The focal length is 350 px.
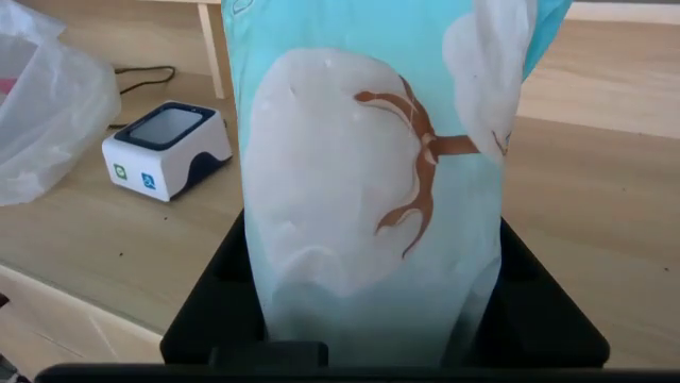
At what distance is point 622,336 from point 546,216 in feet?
0.461

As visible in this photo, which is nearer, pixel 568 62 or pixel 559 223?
pixel 559 223

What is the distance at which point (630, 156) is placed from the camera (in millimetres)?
469

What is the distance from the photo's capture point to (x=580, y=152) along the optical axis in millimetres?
481

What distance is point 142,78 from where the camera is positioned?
2.431ft

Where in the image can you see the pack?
[361, 159]

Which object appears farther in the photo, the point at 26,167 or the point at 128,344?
the point at 26,167

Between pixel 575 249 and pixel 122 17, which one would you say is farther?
pixel 122 17

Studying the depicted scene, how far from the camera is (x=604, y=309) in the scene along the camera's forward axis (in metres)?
0.288

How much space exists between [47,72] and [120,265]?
0.250 metres

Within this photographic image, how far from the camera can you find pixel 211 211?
1.203 feet

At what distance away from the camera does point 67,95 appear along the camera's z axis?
0.399 m

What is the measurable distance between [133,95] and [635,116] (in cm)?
83.6

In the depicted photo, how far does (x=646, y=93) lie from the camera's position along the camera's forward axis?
1.551ft

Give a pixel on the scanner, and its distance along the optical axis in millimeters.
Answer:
[166, 144], 359 millimeters

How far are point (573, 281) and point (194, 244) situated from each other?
0.346 m

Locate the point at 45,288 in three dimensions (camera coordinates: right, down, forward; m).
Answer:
(-0.244, 0.079, 0.291)

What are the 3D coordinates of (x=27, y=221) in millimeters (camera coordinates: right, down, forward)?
(-316, 28, 355)

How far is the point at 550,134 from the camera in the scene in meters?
0.520
